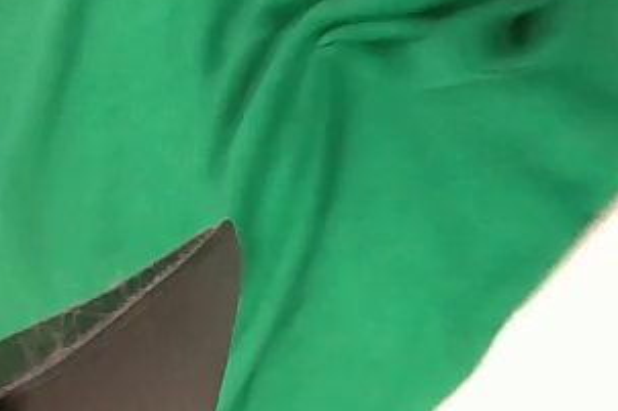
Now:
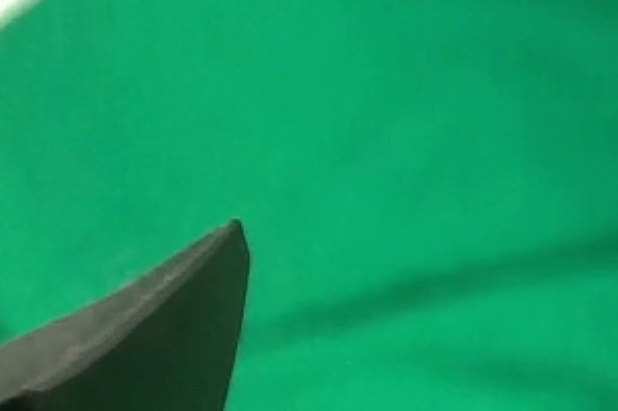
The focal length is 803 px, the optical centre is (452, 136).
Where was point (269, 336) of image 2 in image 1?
out of view
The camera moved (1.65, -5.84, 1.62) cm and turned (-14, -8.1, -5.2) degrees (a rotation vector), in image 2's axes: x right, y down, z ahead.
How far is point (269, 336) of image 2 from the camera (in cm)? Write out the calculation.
In image 1: out of view, so can't triangulate
Depth by eye ≈ 31.3 cm
